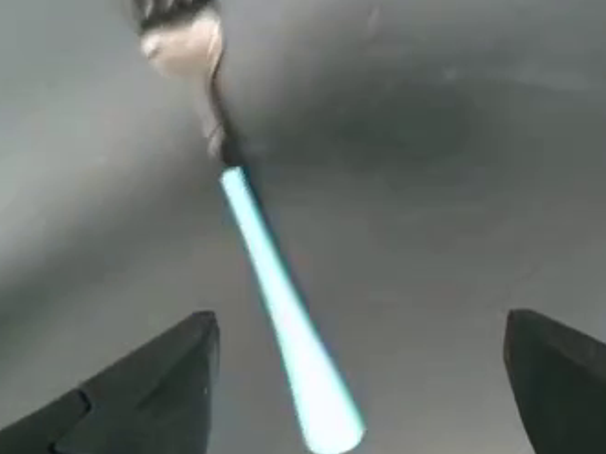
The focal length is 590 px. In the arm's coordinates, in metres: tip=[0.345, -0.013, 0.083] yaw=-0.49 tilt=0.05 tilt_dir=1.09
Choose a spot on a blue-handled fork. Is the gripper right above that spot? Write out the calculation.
Blue-handled fork: at (237, 194)
Going straight down, the gripper lands at: (345, 211)
Gap right in the picture: about -0.037 m
Gap up in the picture: about 0.006 m
Picture right, in the arm's axes = (cos(yaw), sin(yaw)) = (cos(-0.49), sin(-0.49)) = (0.882, -0.471)
Picture up, in the arm's axes = (-sin(yaw), cos(yaw)) = (0.471, 0.882)
Move = gap right * picture right + gap up * picture up = -0.037 * (0.882, -0.471) + 0.006 * (0.471, 0.882) = (-0.030, 0.023) m
Target = tip + move = (0.345, -0.013) + (-0.030, 0.023) = (0.315, 0.010) m
Distance to move = sqrt((-0.030)^2 + 0.023^2) = 0.038 m
Lined up (within 0.02 m)? 0.038 >= 0.02, so no
